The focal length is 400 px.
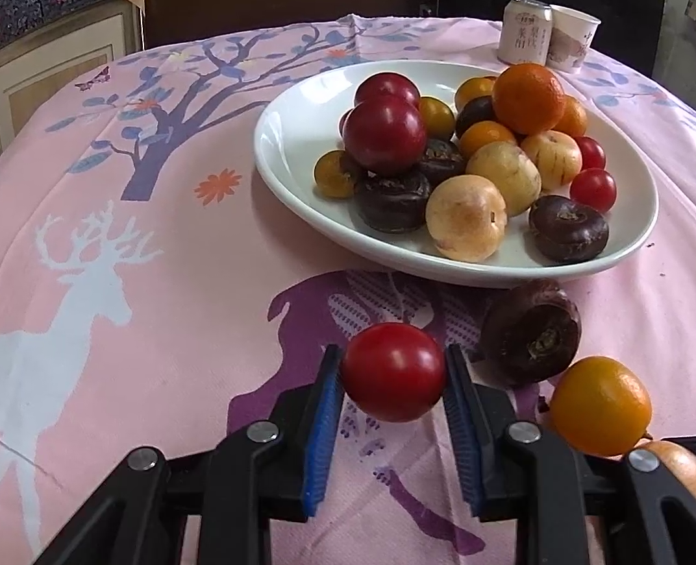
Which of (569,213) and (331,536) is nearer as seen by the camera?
(331,536)

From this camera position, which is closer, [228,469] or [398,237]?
[228,469]

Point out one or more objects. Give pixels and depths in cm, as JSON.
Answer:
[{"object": "paper cup", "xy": [573, 37], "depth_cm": 37.7}, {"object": "red tomato", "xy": [395, 372], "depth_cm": 10.4}, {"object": "drink can", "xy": [522, 30], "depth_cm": 38.1}]

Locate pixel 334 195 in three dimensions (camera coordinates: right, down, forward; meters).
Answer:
(-0.008, -0.046, 0.211)

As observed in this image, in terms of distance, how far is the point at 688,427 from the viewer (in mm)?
123

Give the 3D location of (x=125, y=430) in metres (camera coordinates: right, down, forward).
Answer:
(-0.093, 0.061, 0.138)

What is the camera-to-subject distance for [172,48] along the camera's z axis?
0.477 m

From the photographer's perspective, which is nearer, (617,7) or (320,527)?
(320,527)

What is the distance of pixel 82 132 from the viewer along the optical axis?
0.319m

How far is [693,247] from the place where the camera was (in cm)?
19.5

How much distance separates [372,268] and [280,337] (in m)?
0.057

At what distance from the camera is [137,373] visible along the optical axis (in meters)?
0.156

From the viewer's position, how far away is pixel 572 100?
239 mm

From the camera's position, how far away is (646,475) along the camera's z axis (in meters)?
0.054

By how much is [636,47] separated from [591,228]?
1561mm

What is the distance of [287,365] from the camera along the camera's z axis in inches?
6.41

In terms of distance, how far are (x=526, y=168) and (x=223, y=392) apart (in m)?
0.176

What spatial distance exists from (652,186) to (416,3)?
1.122 metres
